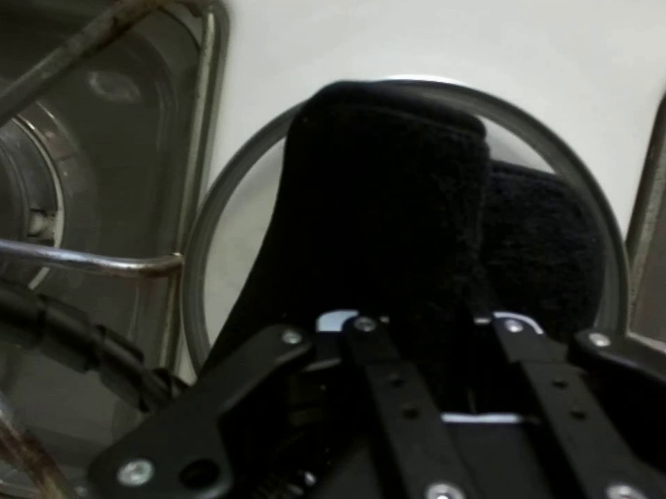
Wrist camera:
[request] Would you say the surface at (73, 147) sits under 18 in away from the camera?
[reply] Yes
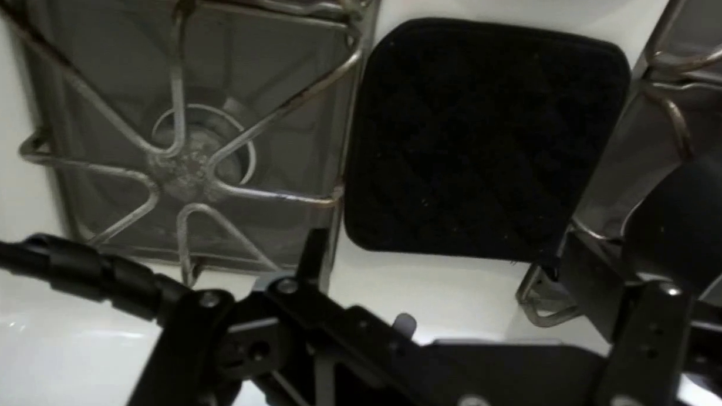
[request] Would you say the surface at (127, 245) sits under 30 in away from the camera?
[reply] Yes
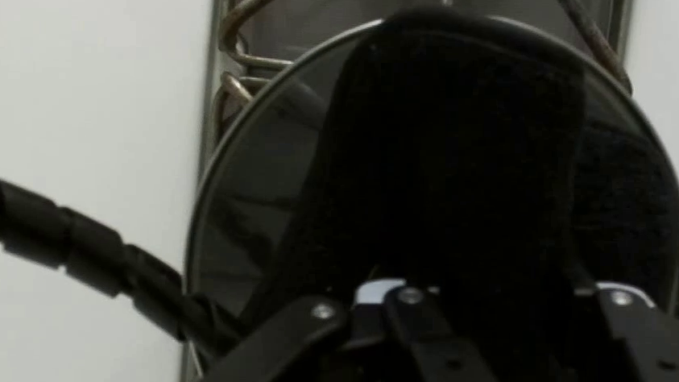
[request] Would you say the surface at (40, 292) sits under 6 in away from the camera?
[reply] No
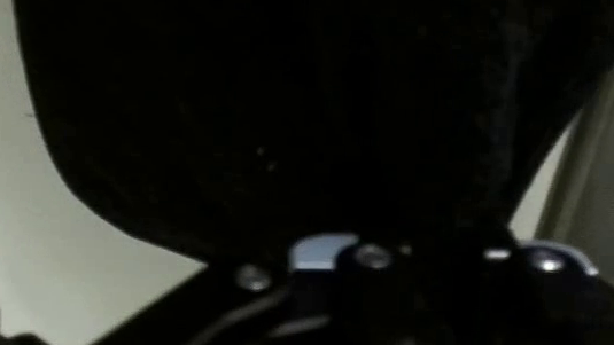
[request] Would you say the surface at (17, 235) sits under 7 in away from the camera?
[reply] No
